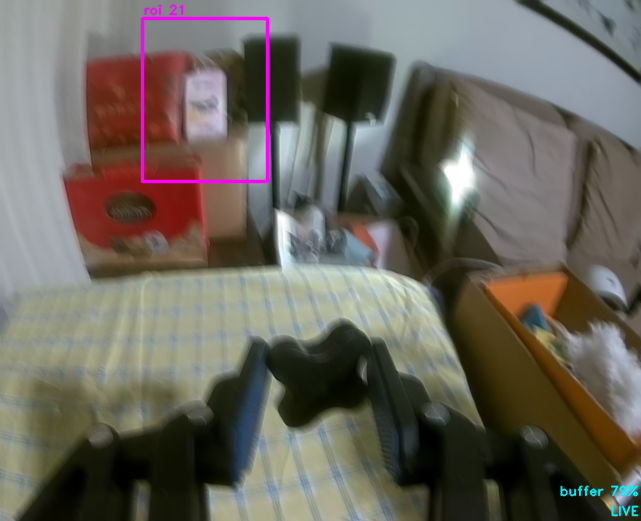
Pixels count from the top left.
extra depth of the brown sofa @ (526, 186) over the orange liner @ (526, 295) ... 43.8cm
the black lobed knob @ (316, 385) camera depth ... 10.5cm
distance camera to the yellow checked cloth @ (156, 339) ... 34.8cm
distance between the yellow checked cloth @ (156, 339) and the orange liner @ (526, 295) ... 51.7cm
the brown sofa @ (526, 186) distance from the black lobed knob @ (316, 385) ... 104.2cm
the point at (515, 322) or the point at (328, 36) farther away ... the point at (328, 36)
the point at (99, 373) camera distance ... 29.4cm
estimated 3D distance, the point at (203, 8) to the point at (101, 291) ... 91.9cm
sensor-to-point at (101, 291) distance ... 39.0cm
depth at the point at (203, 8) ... 78.5cm
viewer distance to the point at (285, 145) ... 110.3cm
